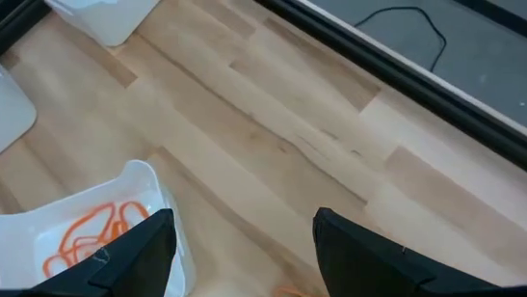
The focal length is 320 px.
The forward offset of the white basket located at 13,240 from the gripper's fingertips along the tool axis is 7.6 in.
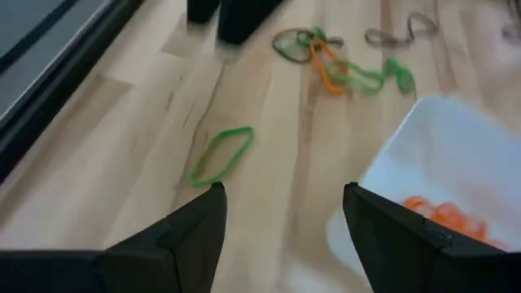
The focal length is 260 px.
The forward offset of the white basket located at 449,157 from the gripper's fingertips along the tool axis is 4.1 in.
